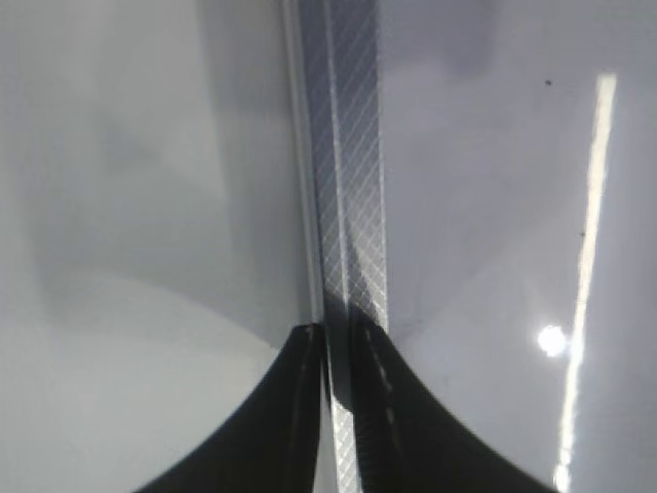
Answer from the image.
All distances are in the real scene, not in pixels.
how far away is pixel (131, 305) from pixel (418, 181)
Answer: Approximately 7.6 centimetres
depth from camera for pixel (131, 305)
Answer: Approximately 12.1 centimetres
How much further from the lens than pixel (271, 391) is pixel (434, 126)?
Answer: Approximately 3.9 centimetres
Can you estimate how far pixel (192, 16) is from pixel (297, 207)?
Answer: Approximately 4.8 centimetres
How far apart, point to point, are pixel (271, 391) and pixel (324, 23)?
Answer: Approximately 7.6 centimetres
